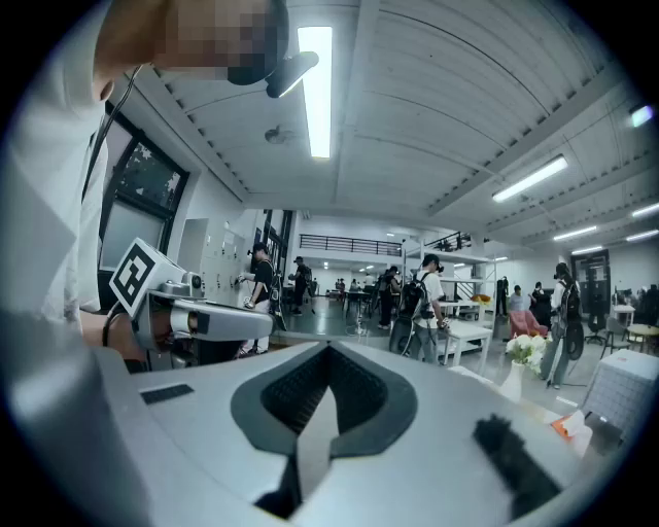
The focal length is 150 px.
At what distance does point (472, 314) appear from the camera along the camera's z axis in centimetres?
246.3

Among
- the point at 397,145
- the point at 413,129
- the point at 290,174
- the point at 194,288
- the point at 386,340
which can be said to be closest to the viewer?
the point at 194,288

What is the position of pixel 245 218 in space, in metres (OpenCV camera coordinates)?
(-1.801, -0.965, 2.922)

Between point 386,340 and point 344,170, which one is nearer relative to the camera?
point 344,170

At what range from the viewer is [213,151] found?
61.23 inches

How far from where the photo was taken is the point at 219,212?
2.128m

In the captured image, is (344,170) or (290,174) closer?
(344,170)

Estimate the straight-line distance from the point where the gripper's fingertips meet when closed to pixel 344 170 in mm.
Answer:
2163

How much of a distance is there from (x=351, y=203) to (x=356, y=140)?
52.14 inches

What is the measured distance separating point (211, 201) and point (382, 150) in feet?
8.172

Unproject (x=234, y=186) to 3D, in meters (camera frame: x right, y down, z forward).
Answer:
(-1.694, -1.356, 2.264)

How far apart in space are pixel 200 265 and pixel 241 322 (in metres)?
1.858

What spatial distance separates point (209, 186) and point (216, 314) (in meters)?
2.647

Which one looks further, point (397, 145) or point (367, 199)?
point (367, 199)

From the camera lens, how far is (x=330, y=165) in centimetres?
194.5

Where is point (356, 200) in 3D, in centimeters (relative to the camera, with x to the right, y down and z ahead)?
(46.9, -123.3, 280.2)

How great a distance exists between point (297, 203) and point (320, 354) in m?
3.031

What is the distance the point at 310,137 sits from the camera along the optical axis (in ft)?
3.824

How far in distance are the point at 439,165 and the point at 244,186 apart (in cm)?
322.5

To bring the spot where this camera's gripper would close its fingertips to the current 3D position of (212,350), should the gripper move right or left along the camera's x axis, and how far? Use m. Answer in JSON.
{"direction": "left", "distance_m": 0.126}

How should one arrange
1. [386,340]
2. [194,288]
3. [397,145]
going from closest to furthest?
[194,288], [397,145], [386,340]

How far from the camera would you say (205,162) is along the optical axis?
1.504 m

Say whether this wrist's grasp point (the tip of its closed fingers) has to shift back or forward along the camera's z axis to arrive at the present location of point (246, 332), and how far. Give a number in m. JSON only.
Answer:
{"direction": "forward", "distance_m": 0.032}

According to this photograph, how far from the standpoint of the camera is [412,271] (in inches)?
103.29

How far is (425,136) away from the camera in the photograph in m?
1.282

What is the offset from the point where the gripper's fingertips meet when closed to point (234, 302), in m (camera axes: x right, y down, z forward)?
(-1.456, 0.503, 1.962)

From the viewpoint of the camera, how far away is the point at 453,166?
1592 mm
